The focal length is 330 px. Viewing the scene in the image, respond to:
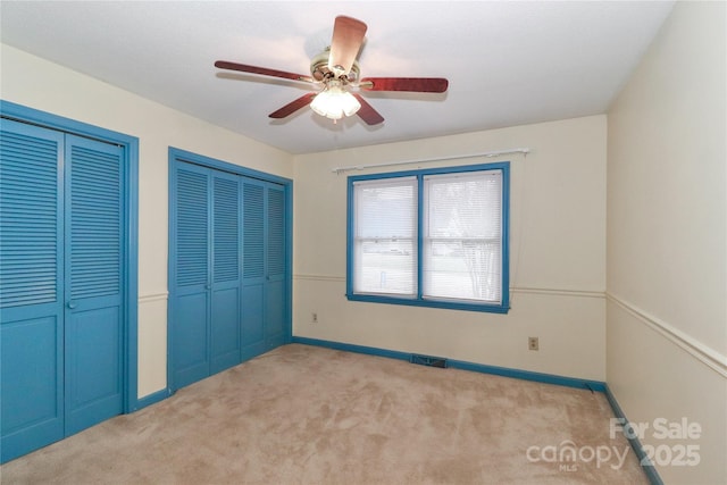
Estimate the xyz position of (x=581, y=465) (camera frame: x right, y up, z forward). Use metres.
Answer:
(1.33, -1.36, 2.04)

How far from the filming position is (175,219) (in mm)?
3014

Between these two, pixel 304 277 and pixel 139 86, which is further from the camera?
pixel 304 277

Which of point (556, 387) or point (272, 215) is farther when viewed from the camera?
point (272, 215)

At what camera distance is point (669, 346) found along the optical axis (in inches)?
67.3

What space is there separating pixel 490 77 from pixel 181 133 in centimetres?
266

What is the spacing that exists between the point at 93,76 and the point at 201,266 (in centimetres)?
173

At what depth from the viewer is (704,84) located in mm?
1389

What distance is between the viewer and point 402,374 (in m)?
3.43

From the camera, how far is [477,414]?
2.64 m

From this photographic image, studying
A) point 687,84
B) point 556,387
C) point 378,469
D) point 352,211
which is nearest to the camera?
point 687,84

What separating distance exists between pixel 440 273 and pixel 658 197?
2104mm

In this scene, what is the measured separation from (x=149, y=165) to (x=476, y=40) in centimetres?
265

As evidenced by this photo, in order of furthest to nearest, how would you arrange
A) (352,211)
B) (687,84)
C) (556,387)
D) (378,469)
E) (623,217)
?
(352,211), (556,387), (623,217), (378,469), (687,84)

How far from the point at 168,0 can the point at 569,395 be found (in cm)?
399

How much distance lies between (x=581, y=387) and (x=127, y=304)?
4.00m

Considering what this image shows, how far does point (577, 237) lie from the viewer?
3.14 meters

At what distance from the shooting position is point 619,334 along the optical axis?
2611 mm

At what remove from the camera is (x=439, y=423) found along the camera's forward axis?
2.51 m

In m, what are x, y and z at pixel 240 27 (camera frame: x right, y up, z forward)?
(-0.68, 1.19, 1.86)

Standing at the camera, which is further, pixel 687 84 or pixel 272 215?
pixel 272 215

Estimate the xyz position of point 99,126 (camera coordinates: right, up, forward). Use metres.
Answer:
(-1.95, 0.85, 2.46)

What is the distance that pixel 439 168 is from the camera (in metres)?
3.67
